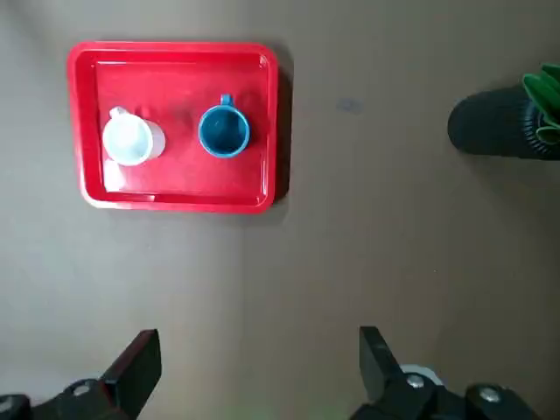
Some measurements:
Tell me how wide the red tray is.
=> 35.5 centimetres
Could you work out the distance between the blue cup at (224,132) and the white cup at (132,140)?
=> 14.8 centimetres
